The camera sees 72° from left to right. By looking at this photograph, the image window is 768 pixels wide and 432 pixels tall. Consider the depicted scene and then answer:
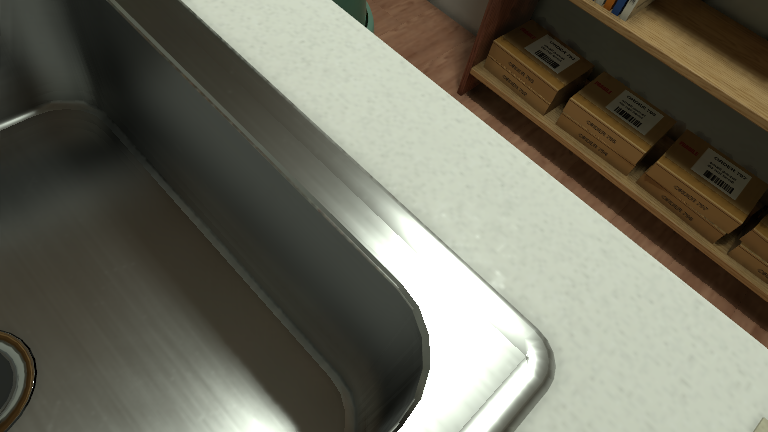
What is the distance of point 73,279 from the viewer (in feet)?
1.392

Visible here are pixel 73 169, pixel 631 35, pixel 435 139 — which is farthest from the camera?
pixel 631 35

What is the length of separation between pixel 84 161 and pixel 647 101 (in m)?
1.415

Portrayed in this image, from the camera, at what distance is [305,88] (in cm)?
34.0

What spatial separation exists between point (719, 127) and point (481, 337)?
1.464 meters

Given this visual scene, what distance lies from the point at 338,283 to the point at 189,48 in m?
0.180

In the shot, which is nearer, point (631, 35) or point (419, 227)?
point (419, 227)

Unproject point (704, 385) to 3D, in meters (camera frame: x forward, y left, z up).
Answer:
(0.267, -0.163, -0.086)

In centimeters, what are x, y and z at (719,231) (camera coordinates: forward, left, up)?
(130.3, -83.3, -3.8)

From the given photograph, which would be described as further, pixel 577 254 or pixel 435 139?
pixel 435 139

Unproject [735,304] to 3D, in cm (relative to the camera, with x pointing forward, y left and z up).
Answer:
(139.2, -93.2, -23.5)

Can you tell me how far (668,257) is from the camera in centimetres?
144.5

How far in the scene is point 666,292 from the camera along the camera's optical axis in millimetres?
294

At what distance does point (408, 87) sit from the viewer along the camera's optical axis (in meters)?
0.354

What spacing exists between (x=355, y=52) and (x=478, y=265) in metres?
0.176

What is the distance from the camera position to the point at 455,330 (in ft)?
0.858

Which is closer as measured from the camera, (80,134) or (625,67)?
(80,134)

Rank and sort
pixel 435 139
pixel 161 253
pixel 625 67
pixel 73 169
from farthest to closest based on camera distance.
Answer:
pixel 625 67
pixel 73 169
pixel 161 253
pixel 435 139

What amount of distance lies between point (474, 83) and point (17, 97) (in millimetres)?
1383

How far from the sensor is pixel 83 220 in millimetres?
453

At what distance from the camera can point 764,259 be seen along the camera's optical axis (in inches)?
49.90

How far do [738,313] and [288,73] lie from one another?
1.475 metres

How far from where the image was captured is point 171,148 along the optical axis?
16.67 inches
